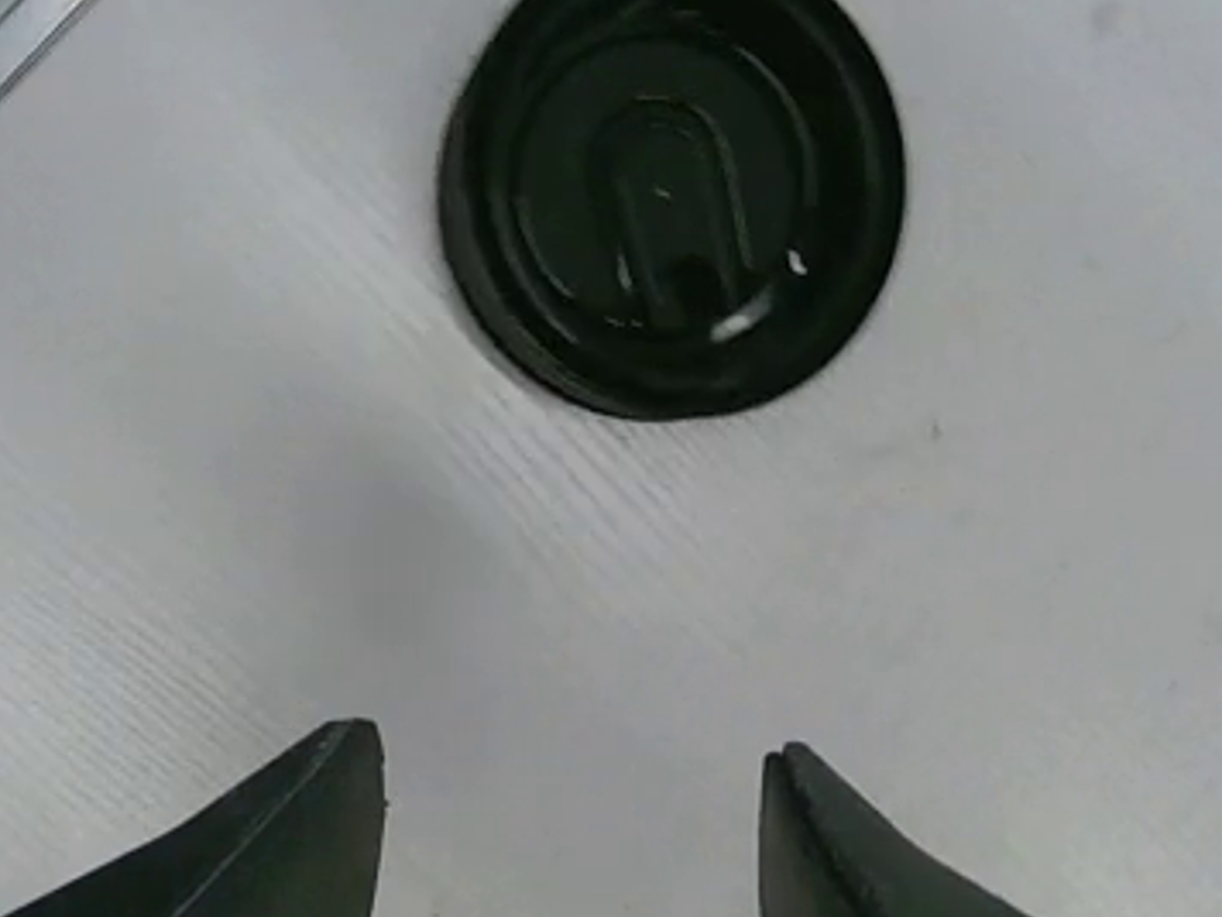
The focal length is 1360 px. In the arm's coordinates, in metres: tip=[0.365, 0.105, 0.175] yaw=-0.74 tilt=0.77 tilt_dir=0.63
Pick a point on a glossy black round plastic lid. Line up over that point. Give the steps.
Glossy black round plastic lid: at (674, 170)
Where the gripper would land: (467, 584)
Gap right in the image ≈ 0.040 m
Gap up in the image ≈ 0.088 m
Image right, in the arm's axes = (cos(yaw), sin(yaw)) = (cos(-0.74), sin(-0.74)) = (0.738, -0.674)
Image up, in the arm's axes = (-sin(yaw), cos(yaw)) = (0.674, 0.738)
Move = gap right * image right + gap up * image up = 0.040 * (0.738, -0.674) + 0.088 * (0.674, 0.738) = (0.089, 0.038) m
Target = tip + move = (0.365, 0.105) + (0.089, 0.038) = (0.454, 0.143) m
Length of the move = sqrt(0.089^2 + 0.038^2) = 0.097 m
Lined up before moving (within 0.02 m)? 0.097 >= 0.02, so no
